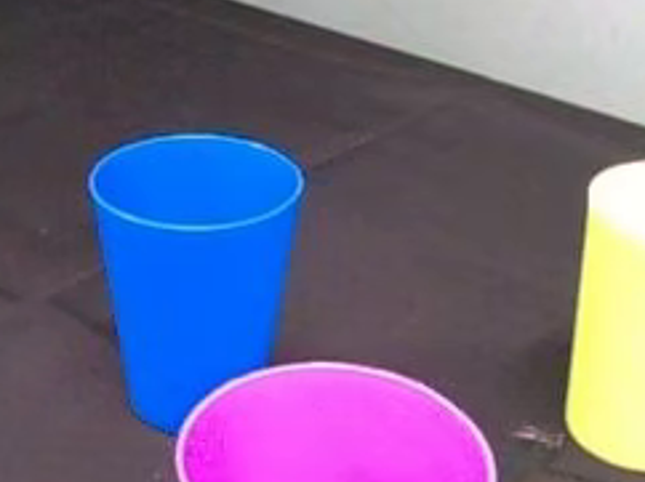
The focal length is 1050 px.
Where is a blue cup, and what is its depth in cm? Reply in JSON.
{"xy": [219, 179], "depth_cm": 34.2}
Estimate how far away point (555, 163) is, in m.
0.515
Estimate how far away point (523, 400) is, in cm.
36.2
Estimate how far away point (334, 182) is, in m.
0.496
